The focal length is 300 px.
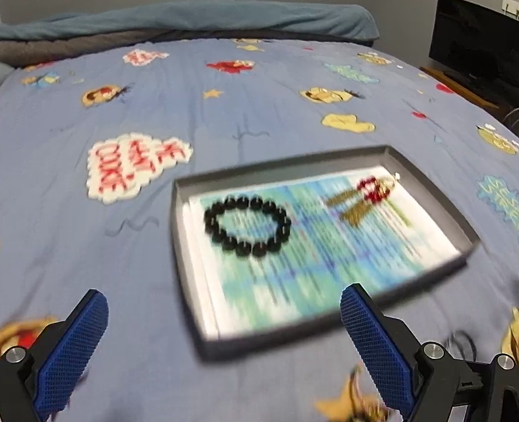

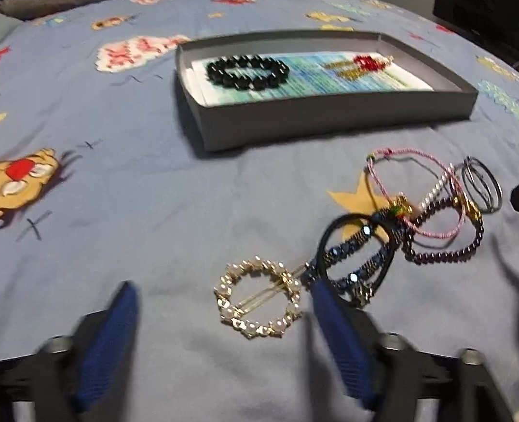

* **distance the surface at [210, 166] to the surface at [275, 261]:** 8.0 centimetres
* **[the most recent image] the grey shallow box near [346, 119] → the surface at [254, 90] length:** 10.0 centimetres
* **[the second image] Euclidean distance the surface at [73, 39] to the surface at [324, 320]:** 65.1 centimetres
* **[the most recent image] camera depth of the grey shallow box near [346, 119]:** 21.3 centimetres
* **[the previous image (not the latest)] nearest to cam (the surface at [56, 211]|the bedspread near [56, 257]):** the bedspread near [56, 257]
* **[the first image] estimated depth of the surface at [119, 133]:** 42.9 centimetres
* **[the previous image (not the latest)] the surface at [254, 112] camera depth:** 50.9 centimetres
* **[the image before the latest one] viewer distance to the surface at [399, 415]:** 17.4 centimetres
